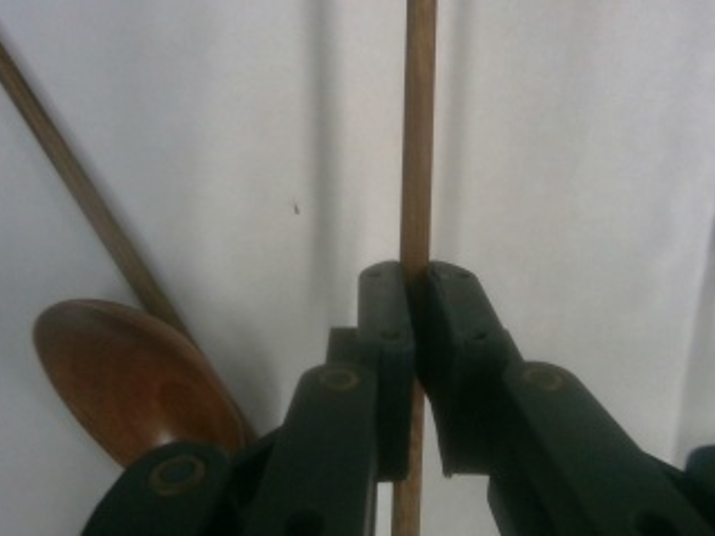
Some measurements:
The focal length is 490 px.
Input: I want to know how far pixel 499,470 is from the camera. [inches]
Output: 2.6
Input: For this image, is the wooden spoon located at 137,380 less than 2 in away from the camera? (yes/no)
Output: No.
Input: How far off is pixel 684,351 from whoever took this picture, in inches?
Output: 6.6
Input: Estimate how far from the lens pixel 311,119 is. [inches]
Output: 5.3
